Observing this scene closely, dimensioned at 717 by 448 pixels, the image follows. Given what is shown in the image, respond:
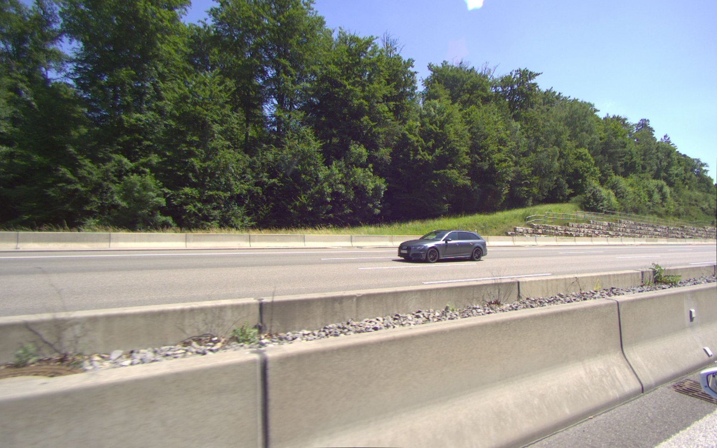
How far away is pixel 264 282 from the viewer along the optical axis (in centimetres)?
928

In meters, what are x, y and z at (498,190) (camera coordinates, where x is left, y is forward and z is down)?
(-18.71, 50.14, -4.67)

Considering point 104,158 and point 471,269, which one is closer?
point 471,269

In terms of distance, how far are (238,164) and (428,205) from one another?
21474 mm

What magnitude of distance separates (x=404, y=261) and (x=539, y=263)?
19.5 ft

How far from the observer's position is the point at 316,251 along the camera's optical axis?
19.0m

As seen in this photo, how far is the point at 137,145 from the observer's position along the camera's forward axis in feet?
121

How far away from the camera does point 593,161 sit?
239 feet

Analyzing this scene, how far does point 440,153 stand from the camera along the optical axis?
137 feet

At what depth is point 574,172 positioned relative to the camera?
66.9 metres

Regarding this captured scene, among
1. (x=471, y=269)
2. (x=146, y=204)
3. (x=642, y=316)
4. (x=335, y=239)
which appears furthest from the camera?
(x=146, y=204)

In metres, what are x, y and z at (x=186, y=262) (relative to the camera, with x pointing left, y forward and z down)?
(6.12, 12.84, 1.20)

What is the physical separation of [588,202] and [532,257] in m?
48.3

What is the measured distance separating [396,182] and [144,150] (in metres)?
26.9

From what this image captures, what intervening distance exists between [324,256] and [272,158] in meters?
23.4

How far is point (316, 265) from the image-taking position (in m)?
13.0

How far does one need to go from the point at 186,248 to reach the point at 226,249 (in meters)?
2.34

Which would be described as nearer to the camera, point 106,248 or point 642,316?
point 642,316

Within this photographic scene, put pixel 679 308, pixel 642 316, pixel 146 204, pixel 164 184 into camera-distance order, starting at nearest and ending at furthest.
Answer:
pixel 642 316 → pixel 679 308 → pixel 146 204 → pixel 164 184

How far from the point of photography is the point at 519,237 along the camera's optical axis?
35.5 metres

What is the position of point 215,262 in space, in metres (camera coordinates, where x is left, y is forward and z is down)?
(5.30, 13.33, 1.25)

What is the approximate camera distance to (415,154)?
3985 cm

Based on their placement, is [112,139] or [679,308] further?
[112,139]
